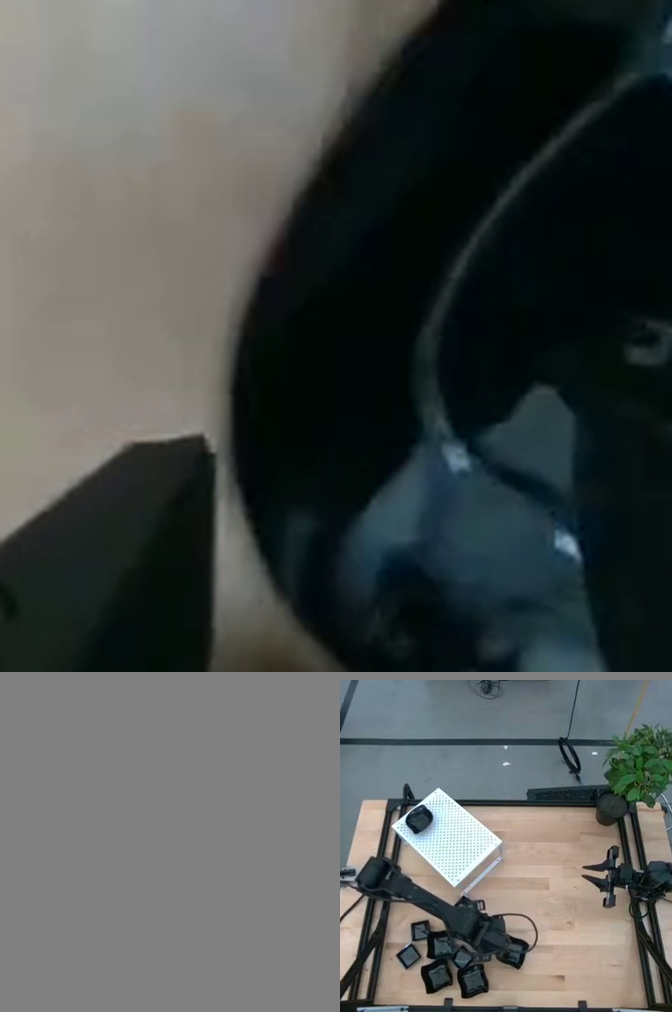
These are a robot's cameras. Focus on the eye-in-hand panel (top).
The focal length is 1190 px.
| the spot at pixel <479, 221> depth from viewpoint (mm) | 131 |
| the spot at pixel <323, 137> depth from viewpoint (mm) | 140 |
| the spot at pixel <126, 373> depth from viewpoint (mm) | 151 |
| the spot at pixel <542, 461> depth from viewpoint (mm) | 136 |
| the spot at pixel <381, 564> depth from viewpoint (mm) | 142 |
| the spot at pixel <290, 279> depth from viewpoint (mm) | 137 |
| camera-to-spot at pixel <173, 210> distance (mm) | 144 |
